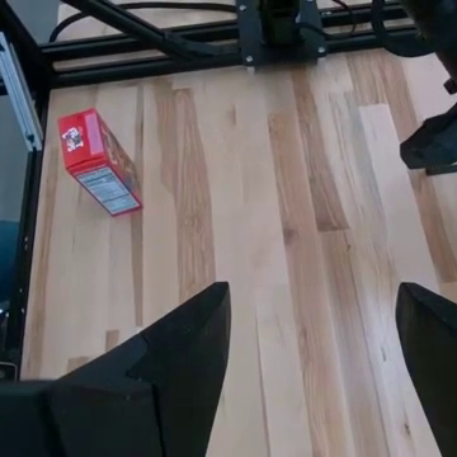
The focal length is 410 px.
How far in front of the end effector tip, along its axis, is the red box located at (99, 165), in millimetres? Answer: 340
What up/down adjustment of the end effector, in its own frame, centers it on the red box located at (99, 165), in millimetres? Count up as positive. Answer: -33
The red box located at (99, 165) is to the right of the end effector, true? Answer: no
